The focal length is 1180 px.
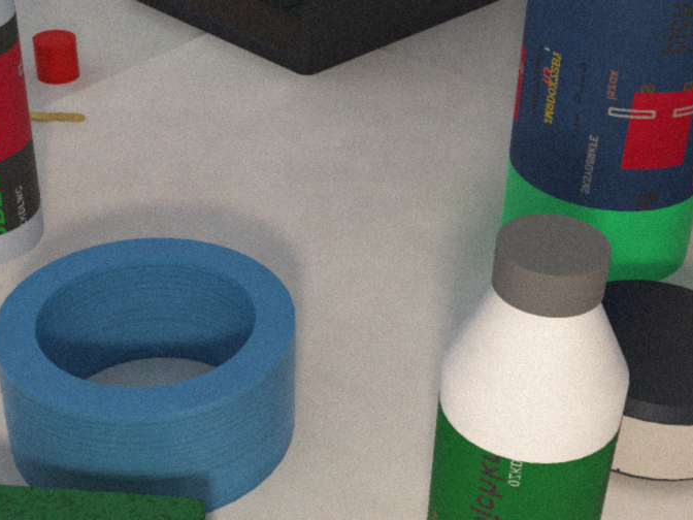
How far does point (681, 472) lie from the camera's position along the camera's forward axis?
41.4 cm

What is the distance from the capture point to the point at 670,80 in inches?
18.39

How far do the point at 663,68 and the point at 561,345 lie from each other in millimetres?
199

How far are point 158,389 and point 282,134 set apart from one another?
0.275 meters

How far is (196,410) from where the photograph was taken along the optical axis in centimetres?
37.6

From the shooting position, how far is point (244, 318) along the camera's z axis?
0.438m

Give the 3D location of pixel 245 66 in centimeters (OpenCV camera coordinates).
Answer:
(-6.0, -11.5, 70.4)

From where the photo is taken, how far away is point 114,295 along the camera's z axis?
1.476ft

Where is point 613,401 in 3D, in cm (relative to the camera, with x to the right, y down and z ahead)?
(7.1, 3.8, 31.4)

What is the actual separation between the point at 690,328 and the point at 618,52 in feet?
0.367

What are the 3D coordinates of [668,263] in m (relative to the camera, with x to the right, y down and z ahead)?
(0.144, 0.002, 0.526)

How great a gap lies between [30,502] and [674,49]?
29.1 cm

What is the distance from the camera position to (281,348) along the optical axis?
40.2 cm

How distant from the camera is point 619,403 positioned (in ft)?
1.039

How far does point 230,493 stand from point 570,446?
138mm

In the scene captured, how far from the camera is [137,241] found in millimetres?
454

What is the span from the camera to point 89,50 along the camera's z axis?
2.360 feet
